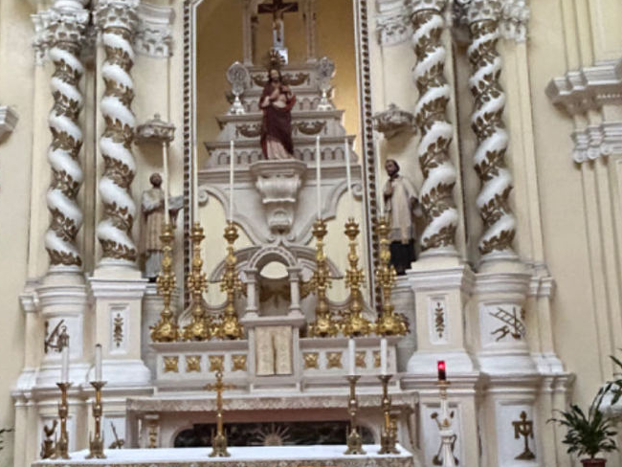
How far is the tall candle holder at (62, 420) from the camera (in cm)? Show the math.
Opposite edges: (65, 381), (60, 458)
True span ≈ 40.0 cm
Span in pixels = √((65 - 60)² + (458 - 381)²) = 77 px
Focal length ≈ 870 px
Distance = focal length × true span / span in pixels = 870 × 40.0 / 77 = 451.9 cm
